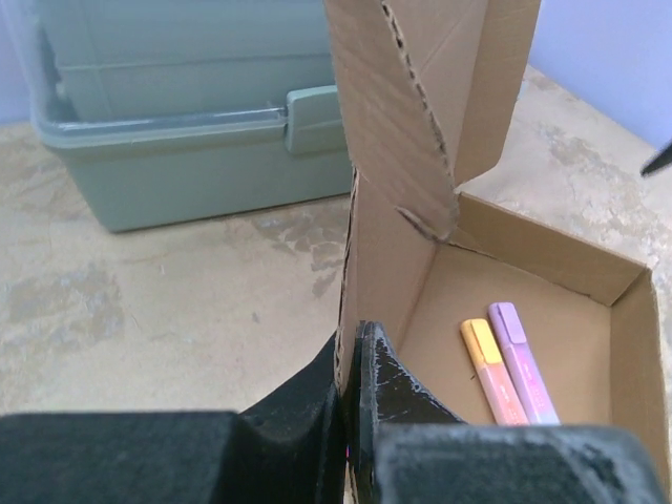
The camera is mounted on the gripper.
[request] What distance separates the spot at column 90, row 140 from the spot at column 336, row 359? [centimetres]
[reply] It comes to 29.3 cm.
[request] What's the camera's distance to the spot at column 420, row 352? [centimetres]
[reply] The camera is 36.1 cm from the spot at column 420, row 352.
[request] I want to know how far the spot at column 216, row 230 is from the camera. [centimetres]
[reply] It's roughly 43.0 cm from the lens.
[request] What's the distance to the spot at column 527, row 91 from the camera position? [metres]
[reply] I'd say 0.688 m.
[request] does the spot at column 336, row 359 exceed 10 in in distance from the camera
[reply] No
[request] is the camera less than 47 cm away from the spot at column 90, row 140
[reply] Yes
